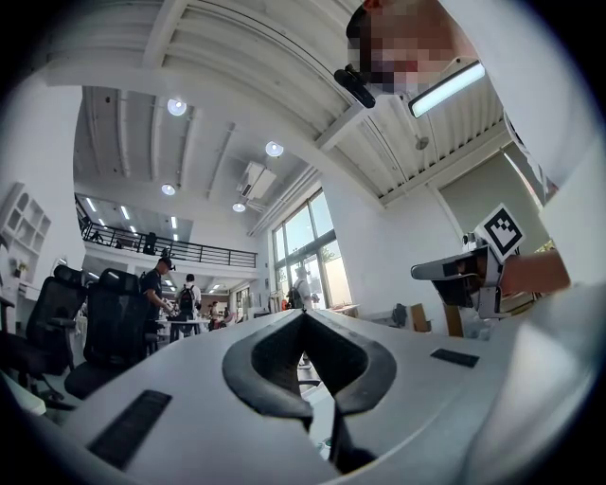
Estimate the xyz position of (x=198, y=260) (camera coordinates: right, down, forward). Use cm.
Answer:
(-460.0, 88.5, 551.5)

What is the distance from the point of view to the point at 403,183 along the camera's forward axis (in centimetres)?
253.7

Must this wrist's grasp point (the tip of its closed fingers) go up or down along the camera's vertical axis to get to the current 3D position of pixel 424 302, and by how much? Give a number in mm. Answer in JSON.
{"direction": "down", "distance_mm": 1072}

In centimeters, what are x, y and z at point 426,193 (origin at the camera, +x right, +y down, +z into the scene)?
(247.4, -92.6, 226.5)

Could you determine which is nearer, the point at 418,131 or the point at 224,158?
the point at 418,131

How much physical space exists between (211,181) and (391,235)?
7259 mm

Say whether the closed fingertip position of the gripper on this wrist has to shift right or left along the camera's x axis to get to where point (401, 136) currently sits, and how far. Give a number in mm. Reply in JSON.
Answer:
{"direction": "right", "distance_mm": 1463}

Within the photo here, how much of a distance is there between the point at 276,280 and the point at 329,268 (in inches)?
115.65

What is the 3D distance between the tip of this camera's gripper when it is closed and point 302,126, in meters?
1.91

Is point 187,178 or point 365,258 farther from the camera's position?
point 187,178

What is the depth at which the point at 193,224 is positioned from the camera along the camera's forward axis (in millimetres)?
5718

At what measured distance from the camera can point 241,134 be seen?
416.9cm

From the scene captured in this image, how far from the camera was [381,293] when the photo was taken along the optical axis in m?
2.64

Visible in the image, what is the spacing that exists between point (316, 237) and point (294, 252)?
1.21 m

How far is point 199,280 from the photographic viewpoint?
6295 millimetres

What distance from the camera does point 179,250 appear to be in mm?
4964

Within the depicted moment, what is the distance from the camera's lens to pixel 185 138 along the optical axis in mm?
3824

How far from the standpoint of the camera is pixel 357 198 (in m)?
3.45

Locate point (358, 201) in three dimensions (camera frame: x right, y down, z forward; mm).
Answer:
(1413, -982, 3429)

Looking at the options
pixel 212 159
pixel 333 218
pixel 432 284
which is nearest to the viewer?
pixel 432 284

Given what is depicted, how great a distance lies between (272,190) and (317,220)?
3.16 meters

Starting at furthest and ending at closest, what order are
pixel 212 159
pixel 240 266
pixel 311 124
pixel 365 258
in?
pixel 240 266 > pixel 212 159 > pixel 365 258 > pixel 311 124

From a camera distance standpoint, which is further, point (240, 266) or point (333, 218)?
point (240, 266)

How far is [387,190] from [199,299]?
4.69 m

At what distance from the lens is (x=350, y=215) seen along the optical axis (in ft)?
11.59

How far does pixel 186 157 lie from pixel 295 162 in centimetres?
452.7

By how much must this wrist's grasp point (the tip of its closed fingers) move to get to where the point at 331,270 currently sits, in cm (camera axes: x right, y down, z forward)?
(84.8, 83.3, 396.8)
